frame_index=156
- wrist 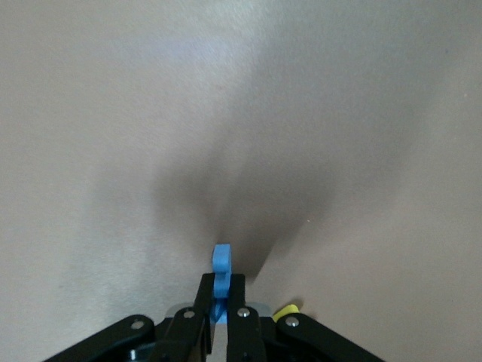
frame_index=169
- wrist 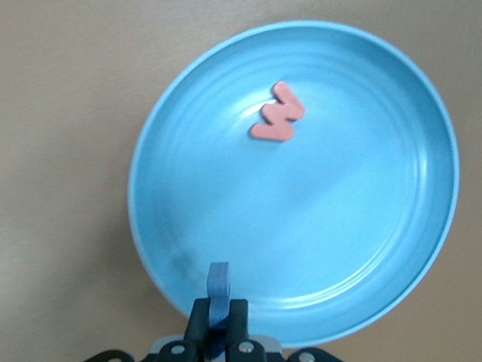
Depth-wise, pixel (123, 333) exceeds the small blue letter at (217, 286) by 9.3 centimeters.
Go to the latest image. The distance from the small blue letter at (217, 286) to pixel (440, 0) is 21.2 centimeters.
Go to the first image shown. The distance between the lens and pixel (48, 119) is 14.8 centimeters.
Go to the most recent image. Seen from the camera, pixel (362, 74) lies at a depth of 21.4 centimeters.
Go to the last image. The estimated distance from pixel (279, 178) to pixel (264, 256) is 5.4 centimeters.
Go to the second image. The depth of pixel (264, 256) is 24.0 centimeters.
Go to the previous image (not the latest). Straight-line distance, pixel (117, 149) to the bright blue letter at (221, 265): 8.1 centimeters.
